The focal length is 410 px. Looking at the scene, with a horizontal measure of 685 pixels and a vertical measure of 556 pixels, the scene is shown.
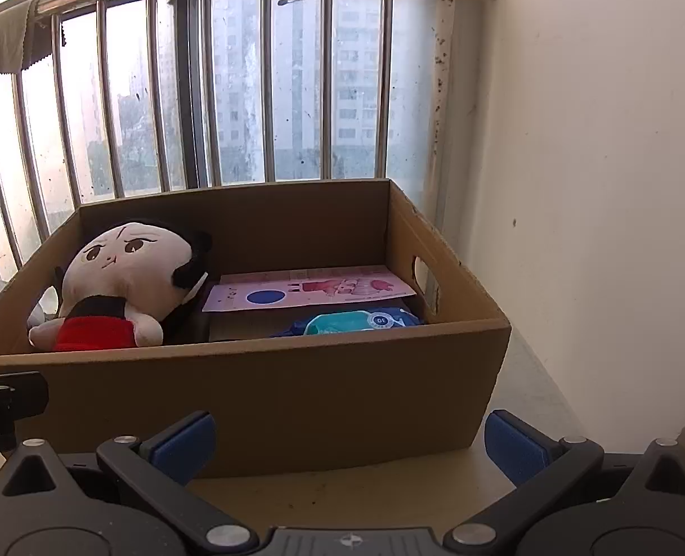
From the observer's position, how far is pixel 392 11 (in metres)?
0.694

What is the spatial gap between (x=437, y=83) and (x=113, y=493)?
867mm

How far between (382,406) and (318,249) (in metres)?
0.268

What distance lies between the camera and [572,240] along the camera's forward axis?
1.822 ft

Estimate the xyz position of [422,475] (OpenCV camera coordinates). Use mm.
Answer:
(54, 133, 257)

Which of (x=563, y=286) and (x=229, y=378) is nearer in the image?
(x=229, y=378)

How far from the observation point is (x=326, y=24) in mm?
702

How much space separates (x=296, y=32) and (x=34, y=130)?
62.9cm

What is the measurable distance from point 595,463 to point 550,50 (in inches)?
26.48

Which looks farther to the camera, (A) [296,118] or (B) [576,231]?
(A) [296,118]

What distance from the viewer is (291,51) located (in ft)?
2.460

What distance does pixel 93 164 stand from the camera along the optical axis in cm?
80.6

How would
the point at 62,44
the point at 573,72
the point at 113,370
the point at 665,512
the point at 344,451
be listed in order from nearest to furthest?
the point at 665,512, the point at 113,370, the point at 344,451, the point at 573,72, the point at 62,44

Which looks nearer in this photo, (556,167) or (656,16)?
(656,16)

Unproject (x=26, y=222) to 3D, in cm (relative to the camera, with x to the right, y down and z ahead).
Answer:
(-78.2, -15.6, 82.1)

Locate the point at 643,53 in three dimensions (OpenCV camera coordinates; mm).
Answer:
(339, -268, 338)

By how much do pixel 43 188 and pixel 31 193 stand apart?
1.35 inches

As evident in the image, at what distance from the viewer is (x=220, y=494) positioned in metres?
0.240

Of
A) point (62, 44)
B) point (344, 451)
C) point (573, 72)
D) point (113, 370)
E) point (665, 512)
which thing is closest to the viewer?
point (665, 512)

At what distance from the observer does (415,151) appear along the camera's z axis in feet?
2.877

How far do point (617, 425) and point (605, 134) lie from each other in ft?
1.261

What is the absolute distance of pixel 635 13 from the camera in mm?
328

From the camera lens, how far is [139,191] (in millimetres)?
856
